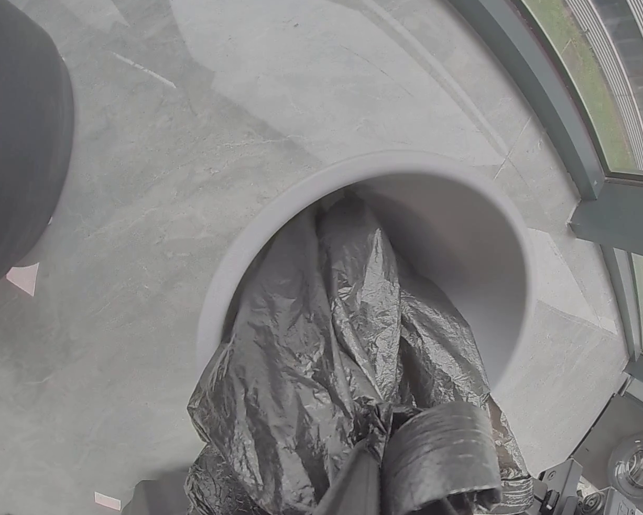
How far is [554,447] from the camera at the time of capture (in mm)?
820

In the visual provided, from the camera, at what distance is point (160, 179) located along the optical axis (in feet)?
0.996

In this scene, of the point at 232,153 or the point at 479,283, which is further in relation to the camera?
the point at 232,153

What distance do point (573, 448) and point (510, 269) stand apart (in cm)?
198.2

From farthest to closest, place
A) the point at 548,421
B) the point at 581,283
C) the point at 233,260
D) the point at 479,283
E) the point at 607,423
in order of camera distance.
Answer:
the point at 607,423 → the point at 548,421 → the point at 581,283 → the point at 479,283 → the point at 233,260

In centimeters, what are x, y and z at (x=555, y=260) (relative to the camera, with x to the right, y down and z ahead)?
(51.6, -1.1, 46.9)

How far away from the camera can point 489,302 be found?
18.9 centimetres

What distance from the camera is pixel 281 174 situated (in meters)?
0.332

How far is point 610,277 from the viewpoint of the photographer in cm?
54.9

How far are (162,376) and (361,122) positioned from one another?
0.439 meters

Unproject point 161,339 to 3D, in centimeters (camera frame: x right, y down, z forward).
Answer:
(-22.2, 10.3, 34.4)

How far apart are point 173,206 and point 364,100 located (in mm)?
263

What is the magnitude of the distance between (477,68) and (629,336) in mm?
1340

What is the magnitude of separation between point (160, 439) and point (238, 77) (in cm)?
53.6

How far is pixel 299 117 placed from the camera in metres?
0.319

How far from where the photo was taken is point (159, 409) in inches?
14.34

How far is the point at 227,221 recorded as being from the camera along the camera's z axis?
332mm

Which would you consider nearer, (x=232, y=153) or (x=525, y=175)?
(x=232, y=153)

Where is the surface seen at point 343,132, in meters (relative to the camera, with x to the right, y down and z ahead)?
(0.023, -0.157, 0.333)

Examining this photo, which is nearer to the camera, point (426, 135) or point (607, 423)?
point (426, 135)

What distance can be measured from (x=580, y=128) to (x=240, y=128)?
1.888 feet

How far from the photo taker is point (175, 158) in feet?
0.991

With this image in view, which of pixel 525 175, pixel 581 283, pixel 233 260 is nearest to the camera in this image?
pixel 233 260
